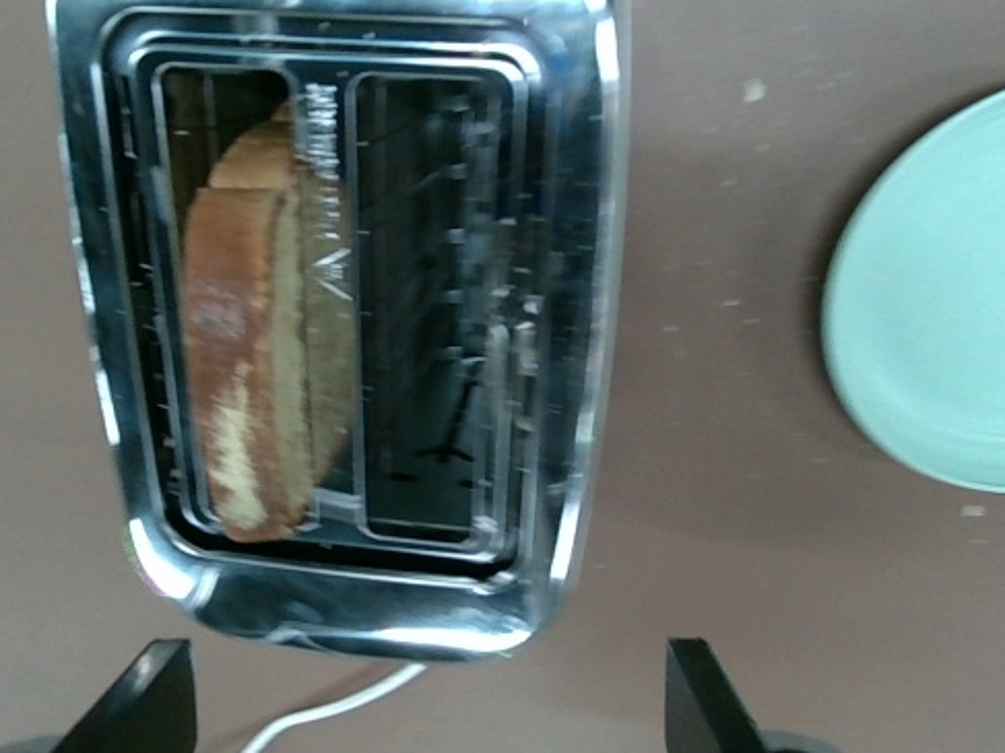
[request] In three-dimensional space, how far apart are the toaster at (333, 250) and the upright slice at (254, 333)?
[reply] 46 mm
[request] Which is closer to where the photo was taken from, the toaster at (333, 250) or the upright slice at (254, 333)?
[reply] the upright slice
